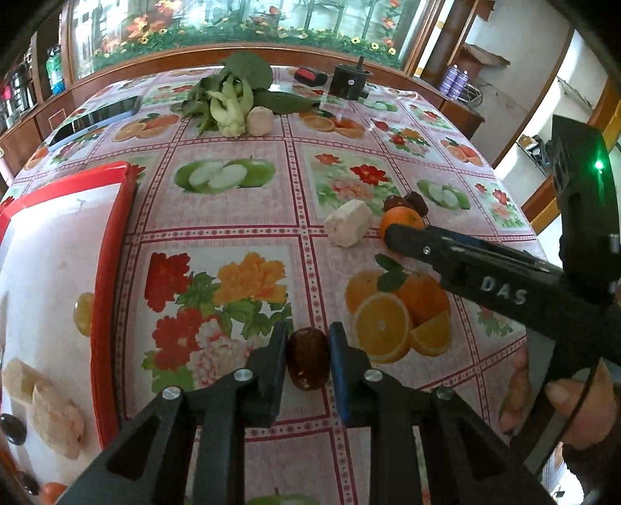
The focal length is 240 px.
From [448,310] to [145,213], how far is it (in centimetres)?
24.3

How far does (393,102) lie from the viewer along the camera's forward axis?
0.368m

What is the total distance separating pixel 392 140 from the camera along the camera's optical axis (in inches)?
10.93

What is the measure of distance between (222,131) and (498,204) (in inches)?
14.61

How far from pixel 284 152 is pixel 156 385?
0.701 ft

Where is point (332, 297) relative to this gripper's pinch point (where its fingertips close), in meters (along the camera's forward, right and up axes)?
(0.014, 0.016, 0.016)

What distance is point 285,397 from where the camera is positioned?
0.110 m

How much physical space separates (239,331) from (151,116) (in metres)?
0.308

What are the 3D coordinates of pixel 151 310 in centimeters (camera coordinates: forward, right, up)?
(11.6, -9.0, -2.5)

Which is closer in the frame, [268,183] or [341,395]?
[341,395]

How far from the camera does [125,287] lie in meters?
0.117

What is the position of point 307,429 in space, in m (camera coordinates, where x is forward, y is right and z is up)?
(0.103, 0.000, -0.084)

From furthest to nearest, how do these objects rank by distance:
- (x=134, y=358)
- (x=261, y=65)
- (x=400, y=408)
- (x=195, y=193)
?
(x=261, y=65), (x=195, y=193), (x=134, y=358), (x=400, y=408)

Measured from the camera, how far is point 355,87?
31.7 centimetres

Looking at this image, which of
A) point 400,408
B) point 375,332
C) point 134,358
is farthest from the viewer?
point 375,332

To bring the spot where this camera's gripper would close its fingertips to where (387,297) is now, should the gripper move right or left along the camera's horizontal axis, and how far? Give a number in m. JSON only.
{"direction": "right", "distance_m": 0.055}

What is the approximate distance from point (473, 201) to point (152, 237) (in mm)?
348

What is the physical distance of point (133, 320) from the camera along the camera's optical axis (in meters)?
0.110

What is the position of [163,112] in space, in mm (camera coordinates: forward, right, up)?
(228, -194, 210)

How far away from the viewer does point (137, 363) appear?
0.099 meters

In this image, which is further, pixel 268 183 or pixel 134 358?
pixel 268 183

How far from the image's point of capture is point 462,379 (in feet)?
0.431

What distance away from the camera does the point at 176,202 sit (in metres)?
0.156

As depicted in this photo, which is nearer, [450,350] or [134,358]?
[134,358]

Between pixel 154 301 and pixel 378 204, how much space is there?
0.188m

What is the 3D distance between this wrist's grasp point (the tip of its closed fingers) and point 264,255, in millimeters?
54

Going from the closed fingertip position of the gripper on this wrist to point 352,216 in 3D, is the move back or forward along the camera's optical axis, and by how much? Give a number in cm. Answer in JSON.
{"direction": "forward", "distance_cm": 2.0}
